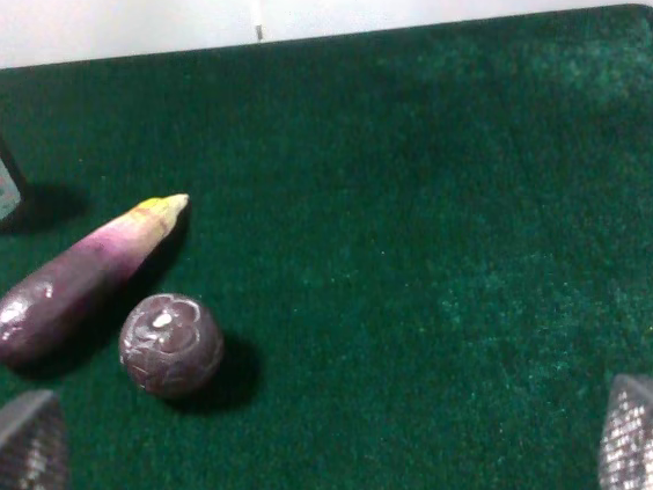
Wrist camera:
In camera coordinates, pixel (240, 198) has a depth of 20.5 inches.
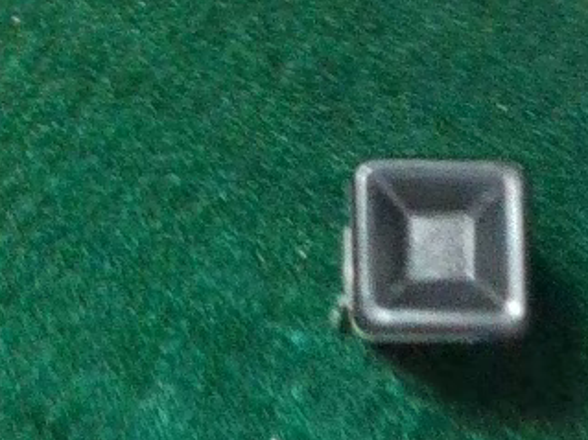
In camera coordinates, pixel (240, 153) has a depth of 12.8 inches.
